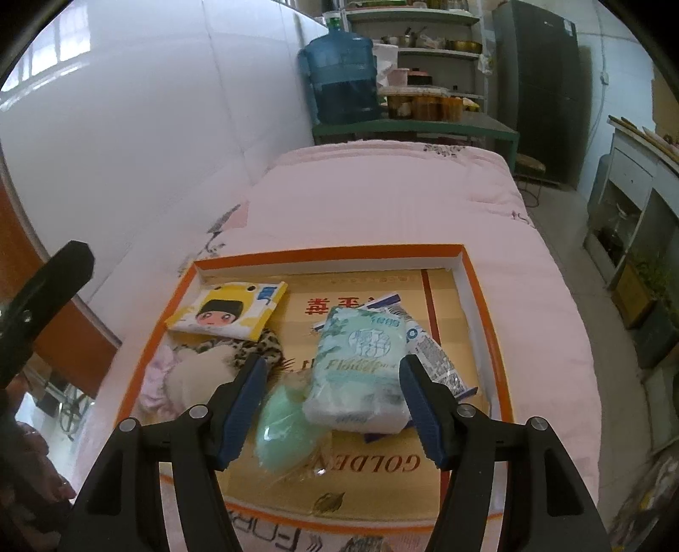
Query: What depth would a depth sensor at the camera report for the cartoon tissue pack? Measure in centimeters. Roughly is fine.
Result: 23
Query: Checking: how far is the green tissue pack from my camera right now? Measure in centimeters. Roughly is fine.
Result: 13
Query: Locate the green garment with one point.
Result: Not in view
Query: Is the camera closer to the orange-rimmed tray at (480,297) than to the point at (209,354)?
Result: Nope
